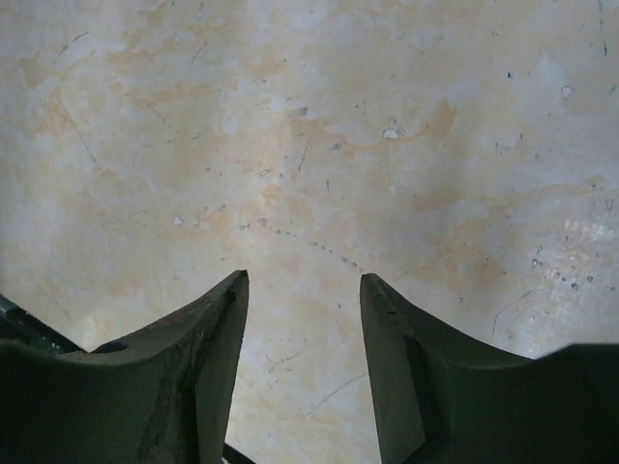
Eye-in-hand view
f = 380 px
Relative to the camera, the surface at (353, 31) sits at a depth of 21 cm.
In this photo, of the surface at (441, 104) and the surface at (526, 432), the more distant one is the surface at (441, 104).
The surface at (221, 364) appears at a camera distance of 10 cm.
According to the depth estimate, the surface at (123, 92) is 29 cm from the camera.
